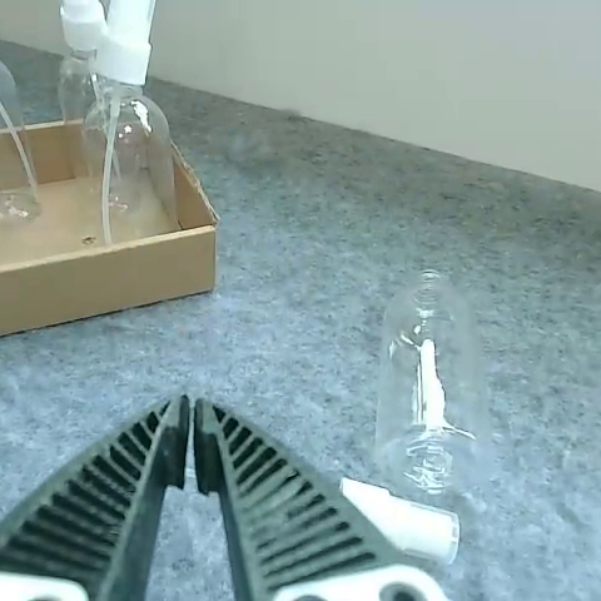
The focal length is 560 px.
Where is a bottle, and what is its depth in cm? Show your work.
Position in the image: (433, 420)
Endpoints: (380, 384), (481, 384)
Span in pixels = 481 - 380 = 101 px
Actual span ≈ 4.6 cm
Distance from the camera = focal length · actual span / span in pixels = 560 · 4.6 / 101 = 25.5 cm
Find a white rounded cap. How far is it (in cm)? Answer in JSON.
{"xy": [425, 531], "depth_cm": 19.1}
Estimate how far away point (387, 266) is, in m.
0.32
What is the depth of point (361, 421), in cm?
24.2
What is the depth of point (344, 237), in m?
0.34
